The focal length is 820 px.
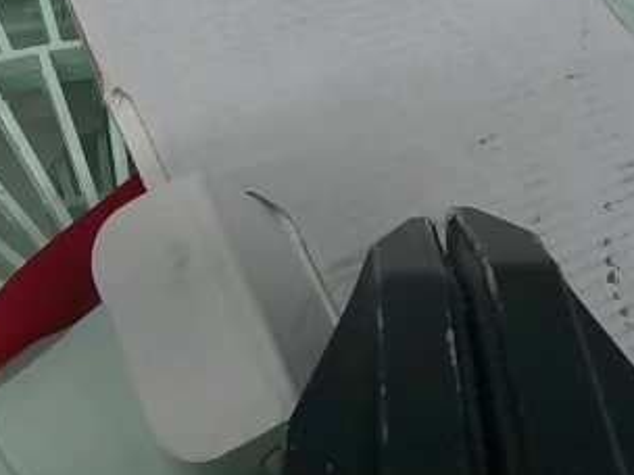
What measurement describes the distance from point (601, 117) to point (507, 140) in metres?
0.02

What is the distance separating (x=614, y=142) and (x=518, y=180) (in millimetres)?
20

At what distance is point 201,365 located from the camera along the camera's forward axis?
8.8cm

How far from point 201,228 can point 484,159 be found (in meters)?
0.04

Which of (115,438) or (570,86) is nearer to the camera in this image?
(115,438)

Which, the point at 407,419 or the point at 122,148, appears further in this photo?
the point at 122,148

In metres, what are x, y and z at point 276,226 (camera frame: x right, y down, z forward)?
(-0.005, -0.001, 0.103)

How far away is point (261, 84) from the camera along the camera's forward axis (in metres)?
0.12

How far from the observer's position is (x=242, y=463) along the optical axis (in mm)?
93

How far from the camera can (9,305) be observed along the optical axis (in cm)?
10.2

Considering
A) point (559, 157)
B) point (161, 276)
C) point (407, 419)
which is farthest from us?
point (559, 157)

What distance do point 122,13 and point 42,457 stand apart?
0.197 ft

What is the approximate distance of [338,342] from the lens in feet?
0.25

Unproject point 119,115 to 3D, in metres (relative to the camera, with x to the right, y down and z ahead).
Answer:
(-0.025, -0.016, 0.108)

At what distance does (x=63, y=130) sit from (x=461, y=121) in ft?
0.19

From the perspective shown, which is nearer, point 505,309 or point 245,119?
point 505,309

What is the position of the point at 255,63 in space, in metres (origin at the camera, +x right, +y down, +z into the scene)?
(-0.009, -0.025, 0.118)

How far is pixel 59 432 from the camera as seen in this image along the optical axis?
0.10m

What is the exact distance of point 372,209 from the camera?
0.11m

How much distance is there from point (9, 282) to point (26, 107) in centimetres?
3.3

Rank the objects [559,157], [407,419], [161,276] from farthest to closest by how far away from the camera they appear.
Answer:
[559,157] → [161,276] → [407,419]

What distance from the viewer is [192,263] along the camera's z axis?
0.10 m

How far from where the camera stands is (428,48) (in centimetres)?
12.6
